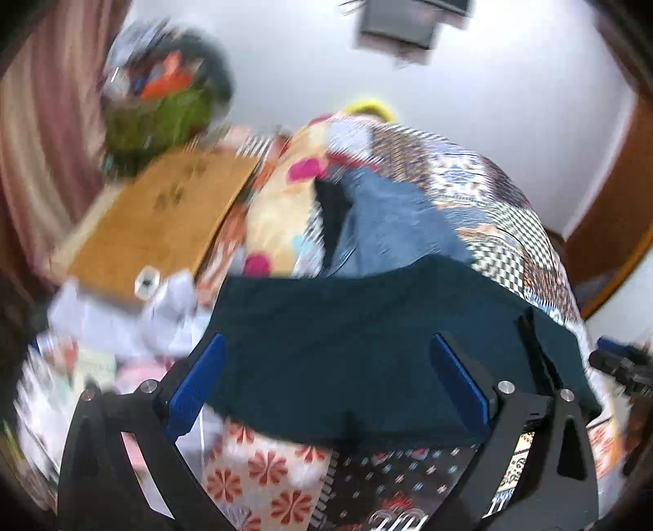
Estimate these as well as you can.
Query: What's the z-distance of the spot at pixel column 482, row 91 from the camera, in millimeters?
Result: about 1017 millimeters
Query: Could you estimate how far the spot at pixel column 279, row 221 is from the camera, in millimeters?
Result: about 442 millimeters
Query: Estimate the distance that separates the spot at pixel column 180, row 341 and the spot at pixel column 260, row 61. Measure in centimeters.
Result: about 148 centimeters
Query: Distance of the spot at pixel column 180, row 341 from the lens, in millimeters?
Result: about 311 millimeters
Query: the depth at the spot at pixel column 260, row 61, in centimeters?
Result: about 105 centimeters
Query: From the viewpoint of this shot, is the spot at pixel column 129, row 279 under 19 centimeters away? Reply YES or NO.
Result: NO
